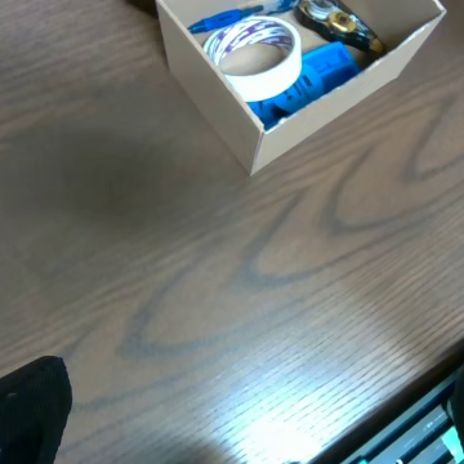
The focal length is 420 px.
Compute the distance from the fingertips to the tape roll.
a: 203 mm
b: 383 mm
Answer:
b
